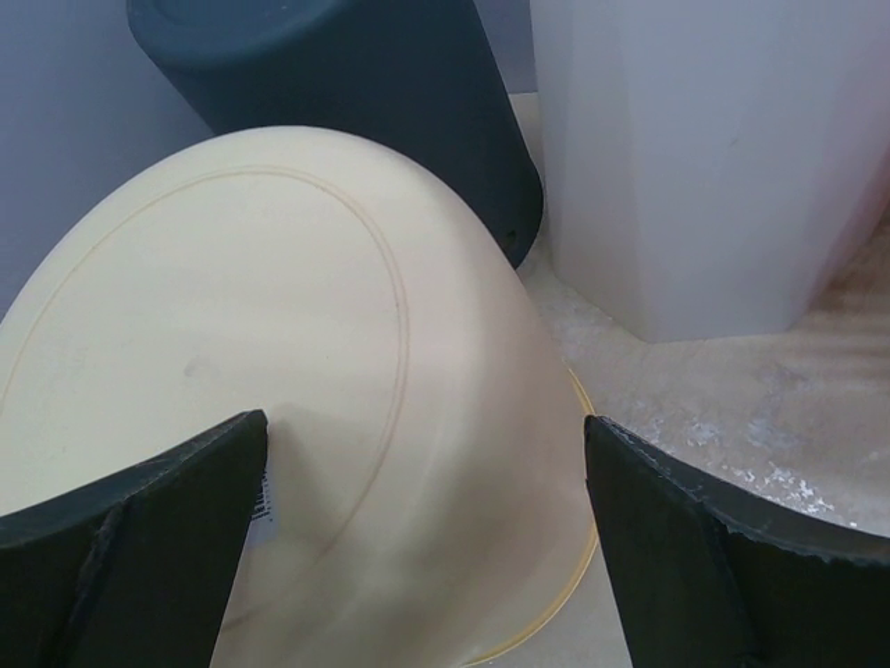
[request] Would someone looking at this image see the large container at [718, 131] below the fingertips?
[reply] No.
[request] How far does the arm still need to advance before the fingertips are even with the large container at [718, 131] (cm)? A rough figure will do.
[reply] In the pointing direction, the distance still to close between the jaws and the large container at [718, 131] is 11 centimetres.
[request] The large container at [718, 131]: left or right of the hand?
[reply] With the gripper as reference, the large container at [718, 131] sits to the right.
